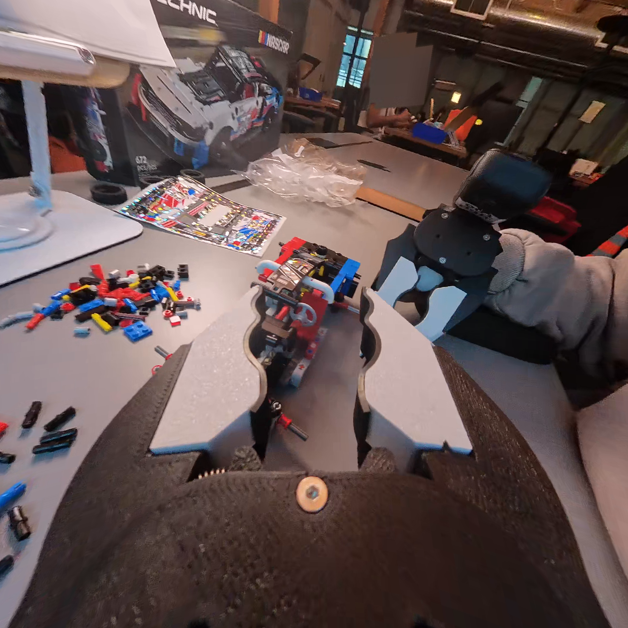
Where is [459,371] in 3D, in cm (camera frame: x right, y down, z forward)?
(4.6, 1.8, 8.3)

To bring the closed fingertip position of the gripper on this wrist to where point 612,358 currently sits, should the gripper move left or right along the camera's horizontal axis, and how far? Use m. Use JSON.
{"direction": "right", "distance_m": 0.340}

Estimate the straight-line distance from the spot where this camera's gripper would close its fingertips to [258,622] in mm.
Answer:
130

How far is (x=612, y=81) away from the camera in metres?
4.12

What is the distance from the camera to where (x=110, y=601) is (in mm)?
38

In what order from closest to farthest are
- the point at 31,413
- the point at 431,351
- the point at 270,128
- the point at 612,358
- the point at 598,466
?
the point at 431,351
the point at 31,413
the point at 598,466
the point at 612,358
the point at 270,128

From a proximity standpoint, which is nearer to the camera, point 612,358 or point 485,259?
point 485,259

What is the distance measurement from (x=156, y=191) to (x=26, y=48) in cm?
20.1

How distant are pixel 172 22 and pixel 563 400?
0.70 metres

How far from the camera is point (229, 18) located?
0.43 meters

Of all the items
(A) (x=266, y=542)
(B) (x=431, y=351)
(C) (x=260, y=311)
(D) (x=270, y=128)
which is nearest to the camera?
(A) (x=266, y=542)

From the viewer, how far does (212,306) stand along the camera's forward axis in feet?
0.90

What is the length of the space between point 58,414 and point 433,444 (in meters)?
0.22

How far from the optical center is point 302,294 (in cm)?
24.9

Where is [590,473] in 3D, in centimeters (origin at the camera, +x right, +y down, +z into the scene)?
(22.4, 12.9, 21.4)

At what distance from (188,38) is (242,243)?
0.32 m

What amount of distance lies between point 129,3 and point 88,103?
0.14 metres

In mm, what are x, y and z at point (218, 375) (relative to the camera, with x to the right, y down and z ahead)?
(-29, 19, 80)

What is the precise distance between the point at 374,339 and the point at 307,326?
0.13 m

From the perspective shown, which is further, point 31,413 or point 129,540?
point 31,413

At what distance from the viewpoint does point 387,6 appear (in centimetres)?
499.2

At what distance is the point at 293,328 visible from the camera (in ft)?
0.67

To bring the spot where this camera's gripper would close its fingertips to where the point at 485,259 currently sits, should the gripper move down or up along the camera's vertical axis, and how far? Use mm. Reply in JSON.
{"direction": "up", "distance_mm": 34}

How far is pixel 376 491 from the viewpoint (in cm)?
5.1

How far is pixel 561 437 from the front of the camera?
248 millimetres

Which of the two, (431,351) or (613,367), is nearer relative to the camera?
(431,351)

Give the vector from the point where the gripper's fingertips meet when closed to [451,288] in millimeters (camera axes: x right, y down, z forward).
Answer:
(124, -9, 85)
